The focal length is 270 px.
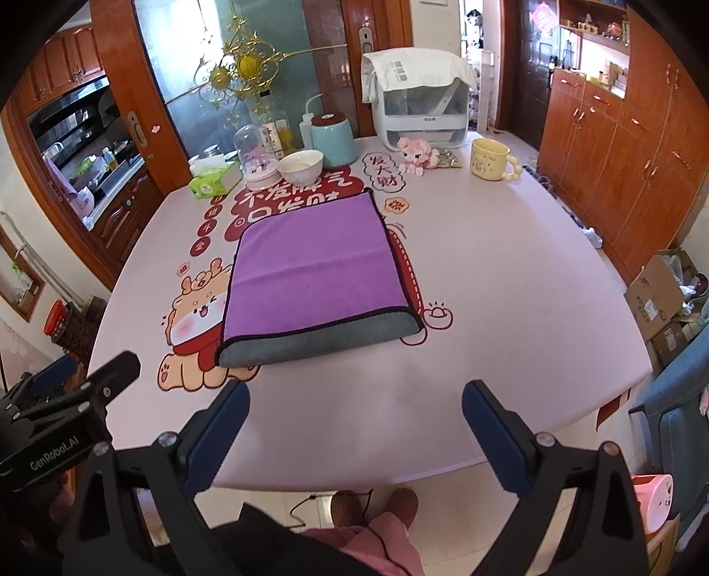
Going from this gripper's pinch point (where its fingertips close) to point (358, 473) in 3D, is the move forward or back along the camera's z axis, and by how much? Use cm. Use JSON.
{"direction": "forward", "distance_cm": 14.0}

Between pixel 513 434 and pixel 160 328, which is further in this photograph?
pixel 160 328

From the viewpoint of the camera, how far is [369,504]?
0.806m

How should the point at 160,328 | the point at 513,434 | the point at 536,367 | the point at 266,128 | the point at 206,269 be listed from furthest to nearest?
the point at 266,128 > the point at 206,269 > the point at 160,328 > the point at 536,367 > the point at 513,434

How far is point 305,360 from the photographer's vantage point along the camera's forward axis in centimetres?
35.8

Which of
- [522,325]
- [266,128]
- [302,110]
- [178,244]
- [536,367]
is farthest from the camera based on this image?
[302,110]

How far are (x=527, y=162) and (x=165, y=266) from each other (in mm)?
2918

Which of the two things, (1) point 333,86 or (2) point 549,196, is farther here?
(1) point 333,86

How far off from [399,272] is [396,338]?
11.5cm

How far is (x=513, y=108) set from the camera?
222.5 cm

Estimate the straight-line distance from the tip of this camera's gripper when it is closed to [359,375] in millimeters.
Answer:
216

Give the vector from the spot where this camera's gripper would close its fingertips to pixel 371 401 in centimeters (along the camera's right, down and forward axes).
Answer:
(1.8, 8.2, 18.8)

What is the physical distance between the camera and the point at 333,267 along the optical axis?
1.442ft

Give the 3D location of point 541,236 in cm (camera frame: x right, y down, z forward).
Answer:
(37.1, -13.7, 43.7)

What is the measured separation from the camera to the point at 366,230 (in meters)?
0.482

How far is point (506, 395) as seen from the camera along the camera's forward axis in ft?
0.966

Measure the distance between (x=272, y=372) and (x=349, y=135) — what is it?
58.4 centimetres

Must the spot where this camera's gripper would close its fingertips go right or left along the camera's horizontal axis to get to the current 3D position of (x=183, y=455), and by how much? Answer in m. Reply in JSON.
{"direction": "left", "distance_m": 0.055}

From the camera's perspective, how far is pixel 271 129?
2.052 feet

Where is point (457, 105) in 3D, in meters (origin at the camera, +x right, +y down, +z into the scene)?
(0.274, -0.537, 0.545)

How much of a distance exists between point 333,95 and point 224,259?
2.005ft

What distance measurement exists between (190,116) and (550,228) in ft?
3.519

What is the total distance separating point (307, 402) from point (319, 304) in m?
0.147

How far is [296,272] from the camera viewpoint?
0.443 m

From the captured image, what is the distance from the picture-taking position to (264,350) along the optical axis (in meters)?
0.359

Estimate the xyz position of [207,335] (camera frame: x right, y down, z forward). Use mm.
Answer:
(-245, 51, 398)

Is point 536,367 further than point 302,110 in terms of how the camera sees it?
No
